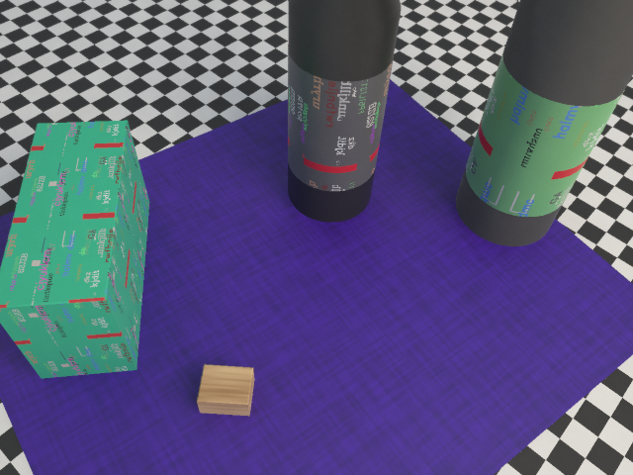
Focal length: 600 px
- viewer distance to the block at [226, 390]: 0.407 meters
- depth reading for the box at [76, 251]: 0.382 meters
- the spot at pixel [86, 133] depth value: 0.448 meters
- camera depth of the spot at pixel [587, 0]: 0.344 meters
